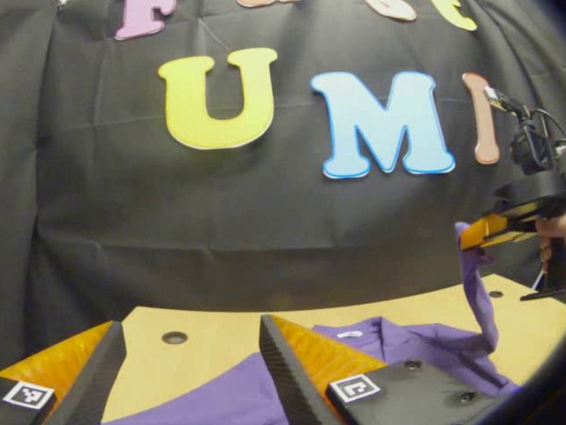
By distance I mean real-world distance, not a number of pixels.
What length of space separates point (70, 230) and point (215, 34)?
94.6 centimetres

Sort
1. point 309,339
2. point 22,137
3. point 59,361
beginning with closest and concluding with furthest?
point 59,361
point 309,339
point 22,137

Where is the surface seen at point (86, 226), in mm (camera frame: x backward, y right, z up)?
(-752, -629, -64)

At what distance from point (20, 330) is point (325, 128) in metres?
1.250

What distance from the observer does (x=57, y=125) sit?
0.747m

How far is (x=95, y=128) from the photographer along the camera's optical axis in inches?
29.93

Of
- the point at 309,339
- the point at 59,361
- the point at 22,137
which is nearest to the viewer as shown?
the point at 59,361

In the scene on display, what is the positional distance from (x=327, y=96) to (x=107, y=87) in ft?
2.477

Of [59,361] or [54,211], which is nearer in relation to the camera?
[59,361]

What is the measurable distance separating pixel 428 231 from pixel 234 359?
0.647 m

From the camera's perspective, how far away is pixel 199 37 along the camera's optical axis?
2.583 ft

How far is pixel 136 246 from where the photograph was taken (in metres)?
0.757

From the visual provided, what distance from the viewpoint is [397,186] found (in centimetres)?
75.0

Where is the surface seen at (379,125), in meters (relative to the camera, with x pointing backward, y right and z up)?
(-0.740, 0.290, 0.264)

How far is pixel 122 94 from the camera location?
768mm

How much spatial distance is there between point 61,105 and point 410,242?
4.335ft

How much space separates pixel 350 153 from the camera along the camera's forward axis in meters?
0.742

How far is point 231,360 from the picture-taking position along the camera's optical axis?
48.0 centimetres

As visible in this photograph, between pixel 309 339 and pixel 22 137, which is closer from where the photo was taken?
pixel 309 339

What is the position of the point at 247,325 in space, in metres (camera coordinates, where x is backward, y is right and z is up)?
(-0.638, -0.067, -0.312)

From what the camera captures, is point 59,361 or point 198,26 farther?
point 198,26

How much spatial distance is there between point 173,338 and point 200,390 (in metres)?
0.198

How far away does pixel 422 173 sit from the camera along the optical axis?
753mm
